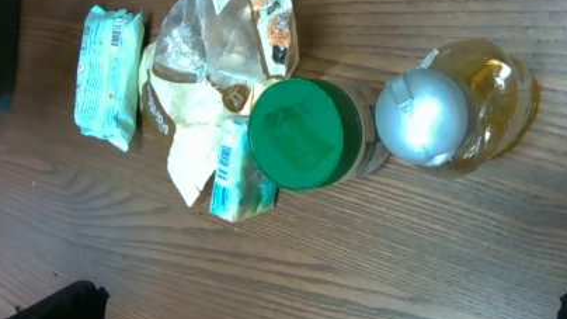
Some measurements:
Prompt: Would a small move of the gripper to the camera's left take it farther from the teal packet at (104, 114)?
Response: No

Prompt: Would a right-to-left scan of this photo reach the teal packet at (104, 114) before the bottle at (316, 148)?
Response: No

